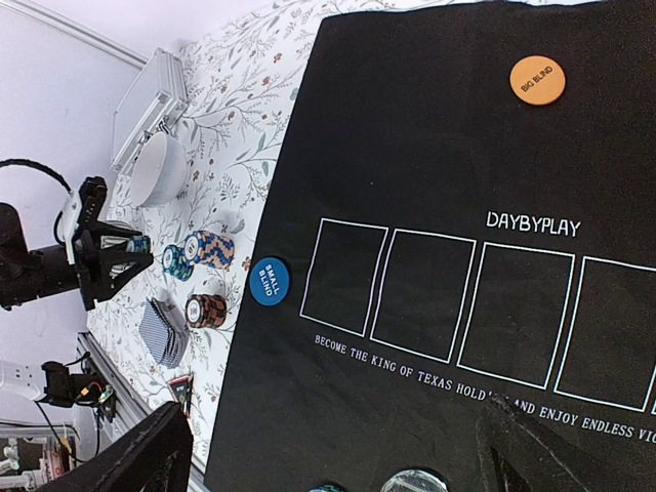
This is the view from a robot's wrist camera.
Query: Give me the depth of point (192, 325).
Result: About 0.380 metres
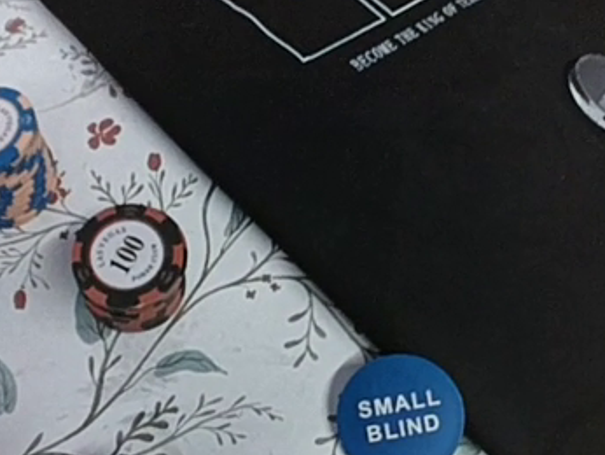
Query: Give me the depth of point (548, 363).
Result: About 0.237 metres
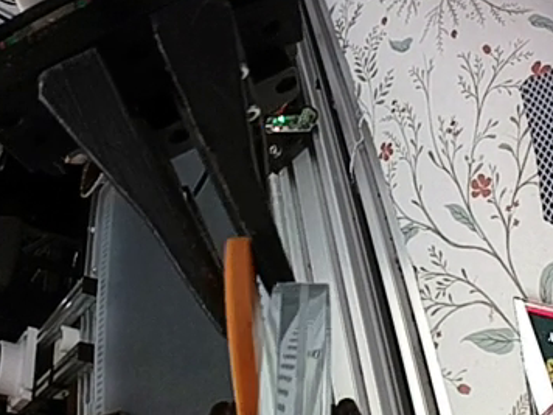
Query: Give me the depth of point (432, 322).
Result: About 0.308 metres
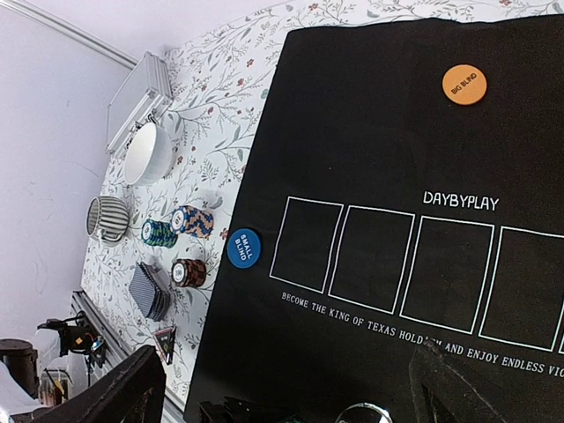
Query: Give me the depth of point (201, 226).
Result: About 0.408 metres
